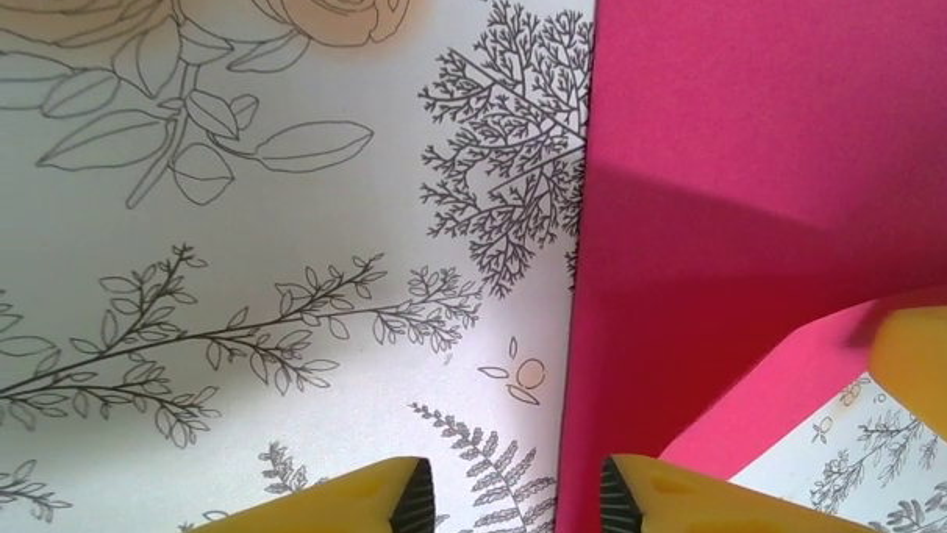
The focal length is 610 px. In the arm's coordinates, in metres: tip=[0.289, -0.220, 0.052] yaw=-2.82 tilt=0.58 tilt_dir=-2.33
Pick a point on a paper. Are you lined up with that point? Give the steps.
Paper: pixel (793, 153)
Going straight down, the gripper lands at: (424, 396)
Error right in the image ≈ 0.093 m
Error up in the image ≈ 0.047 m
Image right, in the arm's axes = (cos(yaw), sin(yaw)) = (cos(-2.82), sin(-2.82)) = (-0.949, -0.316)
Image up, in the arm's axes = (-sin(yaw), cos(yaw)) = (0.316, -0.949)
Move = error right × image right + error up × image up = 0.093 × (-0.949, -0.316) + 0.047 × (0.316, -0.949) = (-0.073, -0.074) m
Goal = tip + move = (0.289, -0.220) + (-0.073, -0.074) = (0.216, -0.294) m
Length of the move = √((-0.073)² + (-0.074)²) = 0.104 m
Lined up (within 0.02 m)? 0.104 ≥ 0.02, so no
